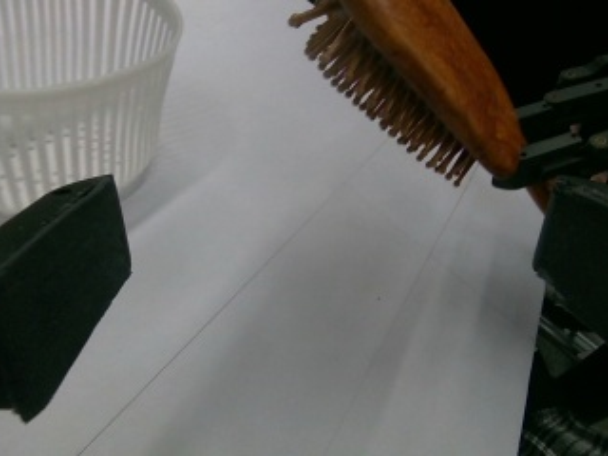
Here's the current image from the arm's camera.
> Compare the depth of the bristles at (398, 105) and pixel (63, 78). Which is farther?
pixel (63, 78)
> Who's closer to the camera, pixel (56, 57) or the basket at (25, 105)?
the basket at (25, 105)
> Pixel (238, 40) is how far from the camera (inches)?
16.3 inches
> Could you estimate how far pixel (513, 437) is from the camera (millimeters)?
268 millimeters
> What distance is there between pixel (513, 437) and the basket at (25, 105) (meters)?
0.328 meters
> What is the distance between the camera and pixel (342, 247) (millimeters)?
306 millimeters
